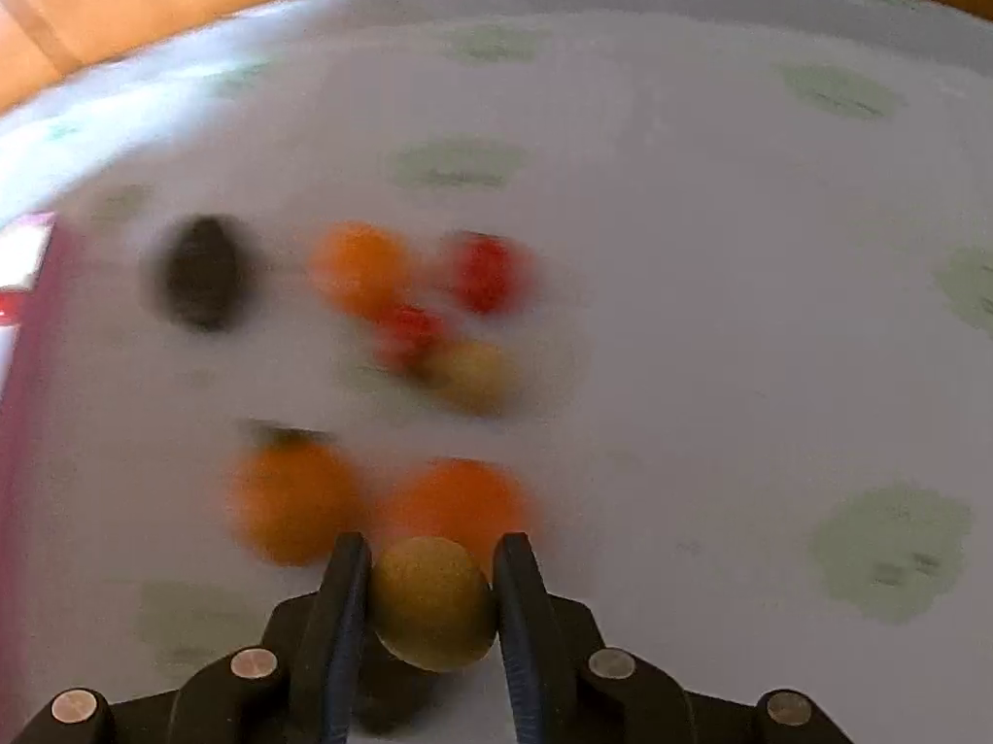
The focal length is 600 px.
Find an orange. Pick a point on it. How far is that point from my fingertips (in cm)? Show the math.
Where the fingertips would meet: at (435, 554), depth ≈ 12.9 cm
Orange: at (359, 267), depth ≈ 21.1 cm
Ahead = object depth − fingertip depth = 21.1 − 12.9 = 8.2 cm
Right of the fingertips ≈ -2.7 cm
Down from the fingertips ≈ -8.0 cm
Straight-line distance = √(ahead² + right² + down²) = √(8.2² + (-2.7)² + (-8.0)²) = 11.8 cm
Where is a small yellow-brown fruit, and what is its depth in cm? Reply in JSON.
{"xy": [429, 595], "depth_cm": 11.0}
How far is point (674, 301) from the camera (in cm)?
19.9
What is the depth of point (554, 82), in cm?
26.2
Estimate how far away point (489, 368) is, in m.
0.19
